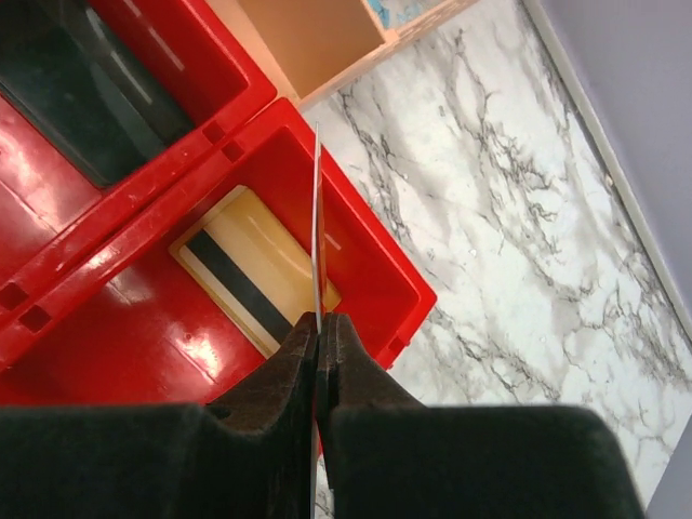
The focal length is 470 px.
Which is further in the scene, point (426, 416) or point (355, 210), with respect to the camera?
point (355, 210)

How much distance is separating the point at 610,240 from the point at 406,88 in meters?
0.255

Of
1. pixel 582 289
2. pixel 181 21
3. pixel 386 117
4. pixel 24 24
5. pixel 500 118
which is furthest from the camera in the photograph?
pixel 582 289

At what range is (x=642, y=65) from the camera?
1.301 ft

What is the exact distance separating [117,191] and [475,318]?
26.3cm

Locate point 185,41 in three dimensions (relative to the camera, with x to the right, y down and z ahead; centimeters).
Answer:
(-6.7, -9.1, 19.4)

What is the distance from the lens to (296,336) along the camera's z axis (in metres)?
0.118

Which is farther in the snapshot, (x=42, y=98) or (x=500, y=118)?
(x=500, y=118)

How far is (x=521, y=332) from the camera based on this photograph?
0.370 metres

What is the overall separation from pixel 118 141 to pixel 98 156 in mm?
12

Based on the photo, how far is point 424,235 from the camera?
0.327 metres

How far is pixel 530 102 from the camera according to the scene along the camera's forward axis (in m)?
0.392

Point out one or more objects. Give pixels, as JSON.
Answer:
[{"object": "thin card", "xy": [317, 216]}]

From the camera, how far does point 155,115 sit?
0.233 meters

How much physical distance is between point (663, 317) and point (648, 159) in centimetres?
16.2

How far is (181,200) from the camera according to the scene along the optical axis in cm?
17.1

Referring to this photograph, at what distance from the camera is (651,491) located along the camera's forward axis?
44.6 centimetres

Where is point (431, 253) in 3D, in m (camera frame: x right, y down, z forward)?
(0.061, -0.004, 0.330)
